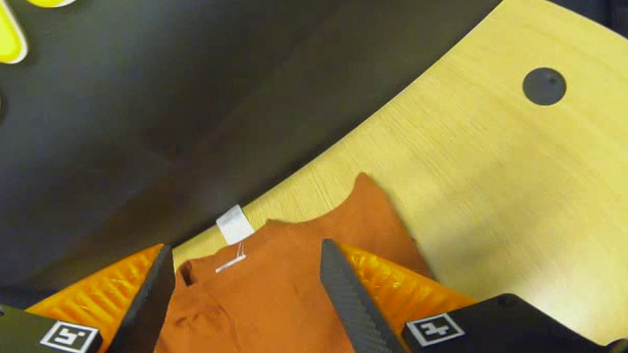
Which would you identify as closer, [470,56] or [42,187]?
[42,187]

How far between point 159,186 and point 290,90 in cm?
19.2

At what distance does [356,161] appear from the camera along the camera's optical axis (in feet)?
1.380

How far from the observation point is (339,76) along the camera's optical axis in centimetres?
33.9

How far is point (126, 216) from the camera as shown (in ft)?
1.206

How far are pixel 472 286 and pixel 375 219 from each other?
0.458 ft

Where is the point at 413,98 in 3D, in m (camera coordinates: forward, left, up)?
(0.415, -0.135, 0.109)

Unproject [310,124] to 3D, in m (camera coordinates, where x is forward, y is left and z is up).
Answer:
(0.389, 0.004, 0.069)

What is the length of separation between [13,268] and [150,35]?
0.471m

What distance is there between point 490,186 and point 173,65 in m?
0.324

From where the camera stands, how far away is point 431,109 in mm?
393

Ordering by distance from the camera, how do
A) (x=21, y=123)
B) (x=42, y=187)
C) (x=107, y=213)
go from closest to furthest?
(x=21, y=123) → (x=42, y=187) → (x=107, y=213)

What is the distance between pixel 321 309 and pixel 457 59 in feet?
1.252

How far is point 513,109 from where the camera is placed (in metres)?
0.327

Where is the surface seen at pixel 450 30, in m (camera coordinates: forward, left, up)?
(0.372, -0.190, 0.200)

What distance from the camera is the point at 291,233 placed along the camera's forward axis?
0.403 m

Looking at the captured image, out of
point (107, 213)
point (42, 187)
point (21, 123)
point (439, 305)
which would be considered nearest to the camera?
point (439, 305)

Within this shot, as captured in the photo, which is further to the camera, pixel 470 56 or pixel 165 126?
pixel 470 56

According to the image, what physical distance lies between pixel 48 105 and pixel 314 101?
0.870 feet

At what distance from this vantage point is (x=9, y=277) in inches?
13.85

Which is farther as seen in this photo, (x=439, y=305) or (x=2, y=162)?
(x=2, y=162)

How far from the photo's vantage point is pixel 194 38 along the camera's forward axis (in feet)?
0.694

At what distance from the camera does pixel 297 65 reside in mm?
293
